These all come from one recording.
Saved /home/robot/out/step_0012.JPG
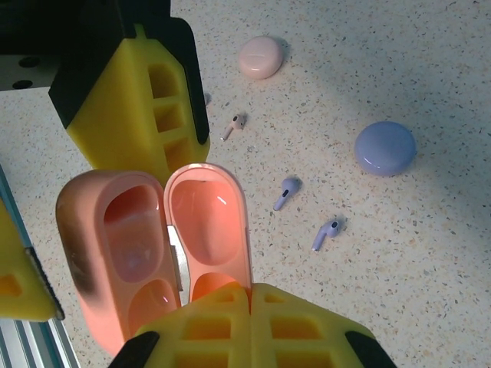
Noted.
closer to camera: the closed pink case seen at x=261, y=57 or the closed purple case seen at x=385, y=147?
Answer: The closed purple case
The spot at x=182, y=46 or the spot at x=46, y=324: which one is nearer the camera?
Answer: The spot at x=182, y=46
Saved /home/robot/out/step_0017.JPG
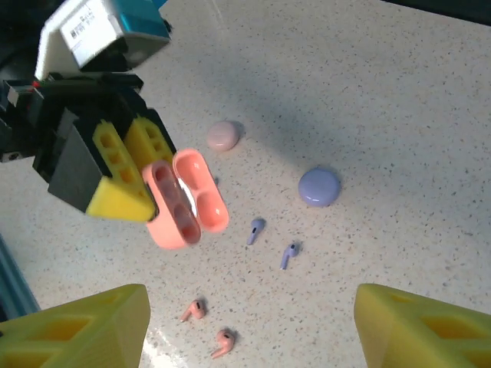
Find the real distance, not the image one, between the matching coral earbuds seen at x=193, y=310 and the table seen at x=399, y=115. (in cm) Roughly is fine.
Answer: 36 cm
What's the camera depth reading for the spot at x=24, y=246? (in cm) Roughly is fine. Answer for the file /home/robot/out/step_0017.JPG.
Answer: 48 cm
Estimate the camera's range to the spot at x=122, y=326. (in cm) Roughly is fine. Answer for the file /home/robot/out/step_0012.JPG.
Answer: 8 cm
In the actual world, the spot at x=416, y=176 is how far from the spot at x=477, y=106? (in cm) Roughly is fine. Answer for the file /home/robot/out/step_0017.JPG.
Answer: 12 cm
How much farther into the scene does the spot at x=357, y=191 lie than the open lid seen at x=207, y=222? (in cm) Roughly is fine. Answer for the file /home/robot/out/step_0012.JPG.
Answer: 19 cm
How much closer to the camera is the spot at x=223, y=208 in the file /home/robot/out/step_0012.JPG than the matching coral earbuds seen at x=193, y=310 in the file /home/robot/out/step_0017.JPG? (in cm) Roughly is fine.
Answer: 27 cm
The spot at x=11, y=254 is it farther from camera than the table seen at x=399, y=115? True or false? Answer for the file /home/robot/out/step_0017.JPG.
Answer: True
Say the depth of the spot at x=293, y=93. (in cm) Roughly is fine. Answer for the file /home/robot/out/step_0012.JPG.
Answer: 32 cm
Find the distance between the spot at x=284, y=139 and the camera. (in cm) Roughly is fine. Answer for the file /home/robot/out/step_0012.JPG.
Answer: 31 cm
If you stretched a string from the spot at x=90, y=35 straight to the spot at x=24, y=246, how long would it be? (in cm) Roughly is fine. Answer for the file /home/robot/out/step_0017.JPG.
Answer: 46 cm
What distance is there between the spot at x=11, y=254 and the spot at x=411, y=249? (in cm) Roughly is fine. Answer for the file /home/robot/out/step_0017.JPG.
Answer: 58 cm
